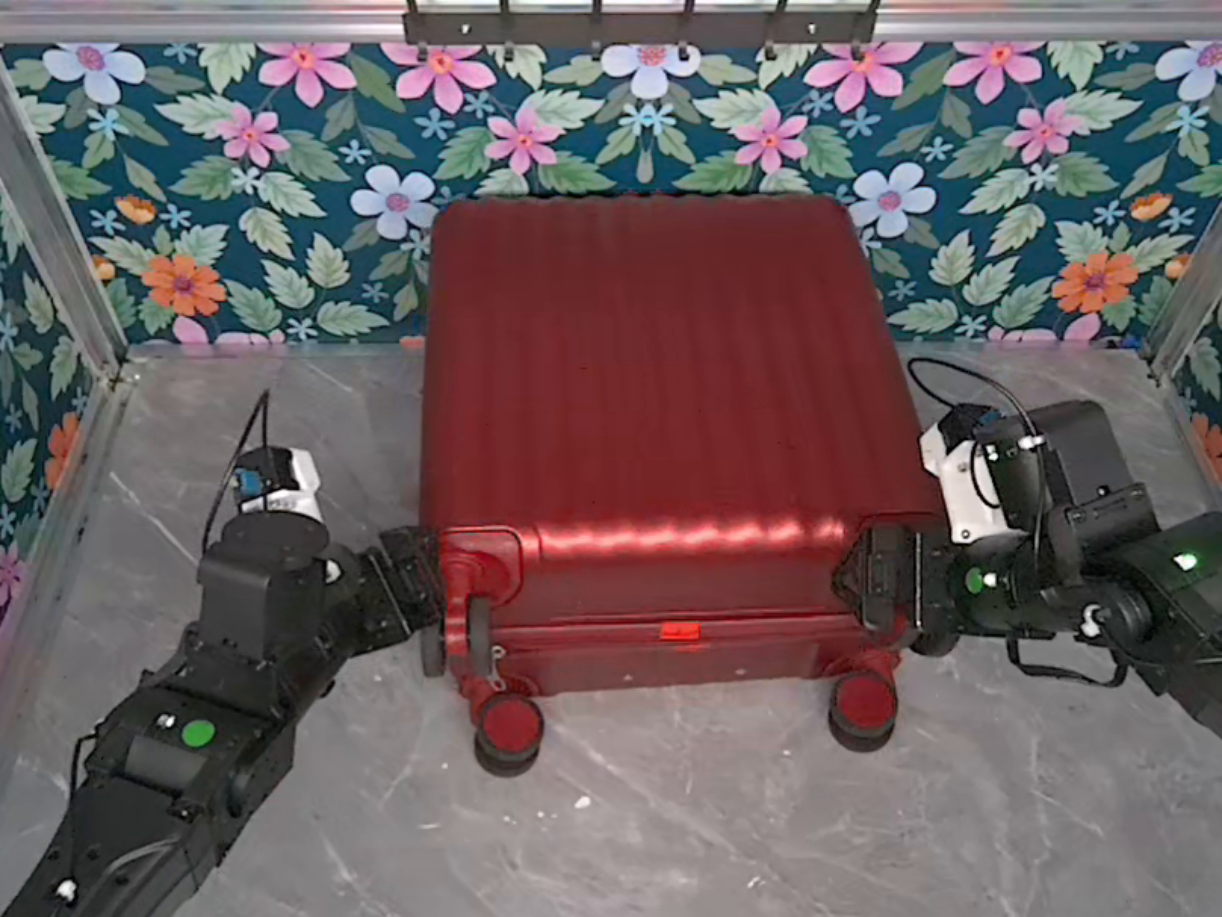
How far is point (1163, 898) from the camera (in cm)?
85.7
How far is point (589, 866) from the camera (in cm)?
87.7
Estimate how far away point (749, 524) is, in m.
0.797
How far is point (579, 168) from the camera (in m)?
1.079
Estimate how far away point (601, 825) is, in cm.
89.5
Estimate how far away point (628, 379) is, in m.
1.173
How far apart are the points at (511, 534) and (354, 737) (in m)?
0.278
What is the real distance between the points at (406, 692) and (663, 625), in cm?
26.2
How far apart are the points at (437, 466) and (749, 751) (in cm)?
36.2
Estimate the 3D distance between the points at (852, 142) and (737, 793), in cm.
61.6
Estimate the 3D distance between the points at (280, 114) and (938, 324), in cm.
73.3
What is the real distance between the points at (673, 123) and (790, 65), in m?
0.118
